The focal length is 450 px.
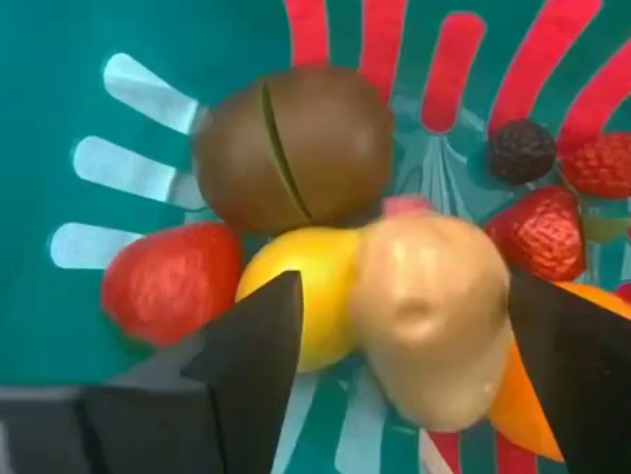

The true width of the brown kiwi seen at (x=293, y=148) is 6 centimeters.
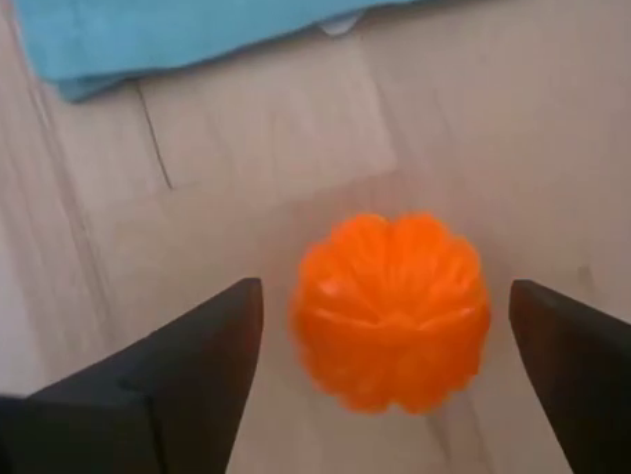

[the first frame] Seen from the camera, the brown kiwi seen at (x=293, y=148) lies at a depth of 13 centimeters.
